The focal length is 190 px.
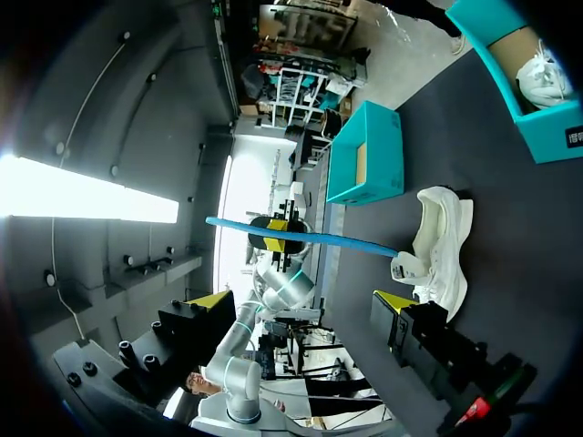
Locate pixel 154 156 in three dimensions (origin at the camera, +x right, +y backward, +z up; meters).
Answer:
(-2.609, -2.428, 1.191)

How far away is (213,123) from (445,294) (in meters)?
5.73

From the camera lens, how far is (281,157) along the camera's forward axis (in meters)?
4.91

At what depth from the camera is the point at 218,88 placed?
2976 millimetres

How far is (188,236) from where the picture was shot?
14.524 feet

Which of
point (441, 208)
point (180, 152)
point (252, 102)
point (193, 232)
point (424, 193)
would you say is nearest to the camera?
point (424, 193)

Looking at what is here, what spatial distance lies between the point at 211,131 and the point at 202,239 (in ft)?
9.99

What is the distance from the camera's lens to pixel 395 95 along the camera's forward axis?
165.7cm

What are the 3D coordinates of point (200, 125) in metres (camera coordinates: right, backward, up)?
(-2.660, -3.940, 2.559)

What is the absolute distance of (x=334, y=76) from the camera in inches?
96.50

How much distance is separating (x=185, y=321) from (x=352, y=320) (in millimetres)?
798

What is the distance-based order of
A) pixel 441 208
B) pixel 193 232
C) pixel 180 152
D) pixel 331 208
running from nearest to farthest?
pixel 441 208, pixel 331 208, pixel 180 152, pixel 193 232

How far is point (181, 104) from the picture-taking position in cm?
271.3

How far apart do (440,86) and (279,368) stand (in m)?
6.25

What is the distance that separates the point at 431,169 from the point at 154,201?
2.32 m

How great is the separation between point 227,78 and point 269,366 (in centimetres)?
545.5

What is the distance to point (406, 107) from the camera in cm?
48.3

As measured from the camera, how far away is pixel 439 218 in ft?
1.09

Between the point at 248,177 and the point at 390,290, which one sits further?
the point at 248,177

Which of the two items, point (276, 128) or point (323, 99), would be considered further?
point (276, 128)

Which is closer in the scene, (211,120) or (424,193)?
(424,193)

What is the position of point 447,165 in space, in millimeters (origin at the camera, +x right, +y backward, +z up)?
(337, -341, 139)

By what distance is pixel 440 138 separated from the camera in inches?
14.03
